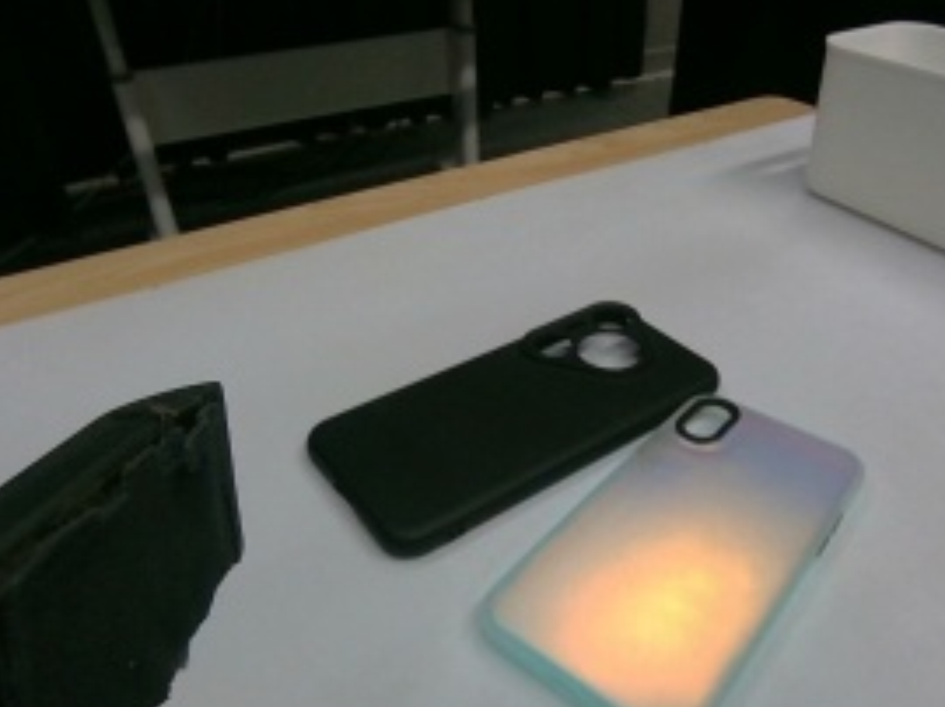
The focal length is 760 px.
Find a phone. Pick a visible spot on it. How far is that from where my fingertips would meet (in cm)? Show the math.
Where the fingertips would meet: at (608, 433), depth ~ 11.2 cm
Phone: at (635, 607), depth ~ 23.7 cm
Ahead = object depth - fingertip depth = 23.7 - 11.2 = 12.5 cm
Right of the fingertips ~ 2.0 cm
Down from the fingertips ~ 6.2 cm
Total distance = sqrt(ahead**2 + right**2 + down**2) = sqrt(12.5**2 + 2.0**2 + 6.2**2) = 14.1 cm
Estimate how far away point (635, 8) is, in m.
2.540
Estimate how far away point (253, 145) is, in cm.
207.7
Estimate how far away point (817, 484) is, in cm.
28.0
